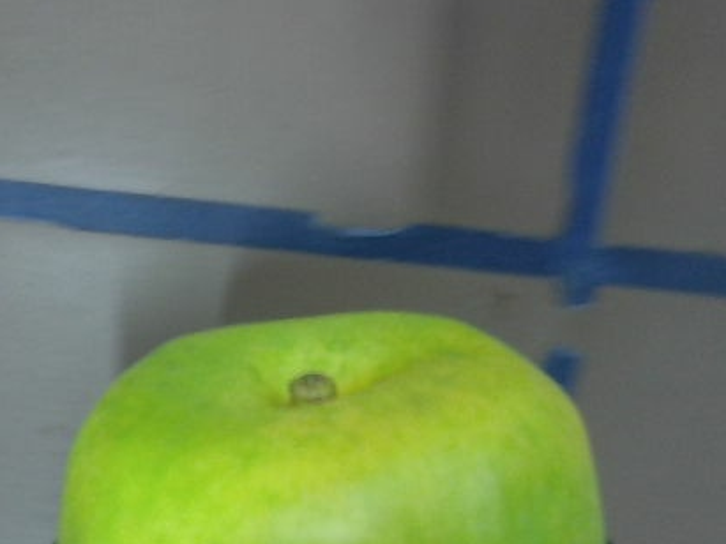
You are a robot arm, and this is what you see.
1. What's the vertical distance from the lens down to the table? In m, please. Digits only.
0.192
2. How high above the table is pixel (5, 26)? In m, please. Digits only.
0.000
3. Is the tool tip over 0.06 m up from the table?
no
